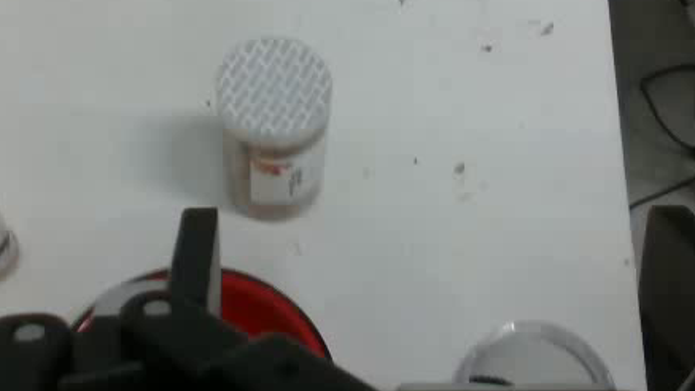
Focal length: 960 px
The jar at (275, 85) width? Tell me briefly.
Best guess: 0.057 m.
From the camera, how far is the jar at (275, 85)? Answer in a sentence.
That's 0.525 m.
